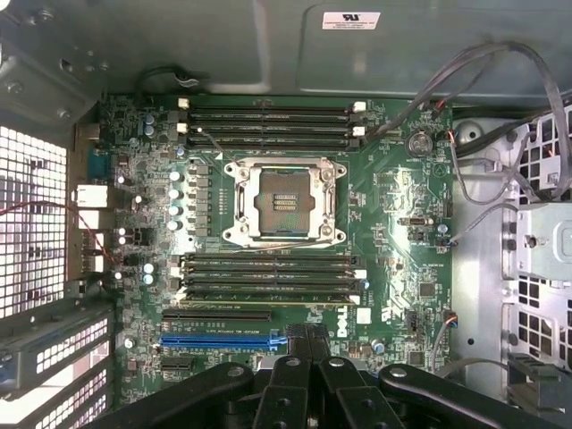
Which one's further back, point (97, 70) or point (20, 191)?
Answer: point (97, 70)
Which one's further back, point (135, 42) or point (249, 122)?
Answer: point (249, 122)
Which one's further back, point (492, 260) or point (559, 410)?
Answer: point (492, 260)
Tell me if point (484, 226) is nearer to the camera than 14 centimeters. Answer yes or no.
Answer: No.
